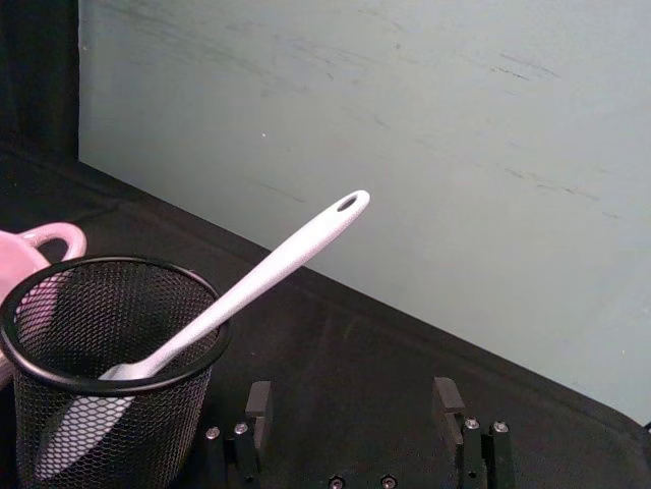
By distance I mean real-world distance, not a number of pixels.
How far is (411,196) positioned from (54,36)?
2.326ft

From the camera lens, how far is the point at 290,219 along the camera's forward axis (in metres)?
0.779

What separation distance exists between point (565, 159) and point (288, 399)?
21.84 inches

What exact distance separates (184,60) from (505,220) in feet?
2.076

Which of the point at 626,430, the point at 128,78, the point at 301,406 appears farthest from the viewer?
the point at 128,78

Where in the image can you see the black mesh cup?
(154, 439)

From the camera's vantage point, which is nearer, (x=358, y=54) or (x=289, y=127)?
(x=358, y=54)

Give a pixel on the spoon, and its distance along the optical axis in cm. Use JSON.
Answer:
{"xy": [255, 286], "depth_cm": 18.6}

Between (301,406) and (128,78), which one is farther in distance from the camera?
(128,78)

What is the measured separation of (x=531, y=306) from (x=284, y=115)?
55.2 cm

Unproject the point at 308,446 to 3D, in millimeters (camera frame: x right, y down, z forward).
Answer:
(-12, 145, 287)

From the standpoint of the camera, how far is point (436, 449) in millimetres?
314

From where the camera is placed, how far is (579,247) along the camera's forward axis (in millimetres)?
647

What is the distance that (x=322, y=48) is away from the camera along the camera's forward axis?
2.131ft

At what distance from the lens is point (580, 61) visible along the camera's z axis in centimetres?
55.7

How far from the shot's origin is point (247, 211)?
79.9 centimetres

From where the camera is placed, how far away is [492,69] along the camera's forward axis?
0.592 meters

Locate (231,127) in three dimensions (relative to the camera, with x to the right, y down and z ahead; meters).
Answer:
(-0.174, -0.219, 0.746)

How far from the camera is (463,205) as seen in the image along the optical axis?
2.216ft
